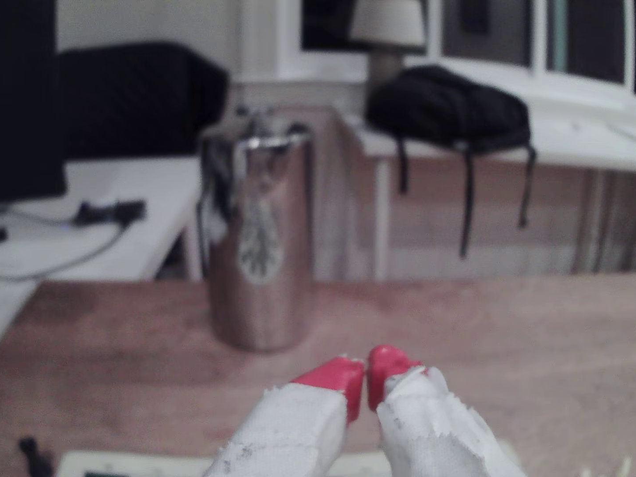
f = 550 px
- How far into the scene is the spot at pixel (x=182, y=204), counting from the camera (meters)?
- 0.754 m
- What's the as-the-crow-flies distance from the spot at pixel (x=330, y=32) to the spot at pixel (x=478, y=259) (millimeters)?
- 826 mm
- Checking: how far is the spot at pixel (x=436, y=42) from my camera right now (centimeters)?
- 141.9 cm
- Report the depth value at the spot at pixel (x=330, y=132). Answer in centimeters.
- 145.2 cm
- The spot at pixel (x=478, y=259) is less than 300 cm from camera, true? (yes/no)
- Yes
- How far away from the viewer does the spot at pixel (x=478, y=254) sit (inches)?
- 64.7 in
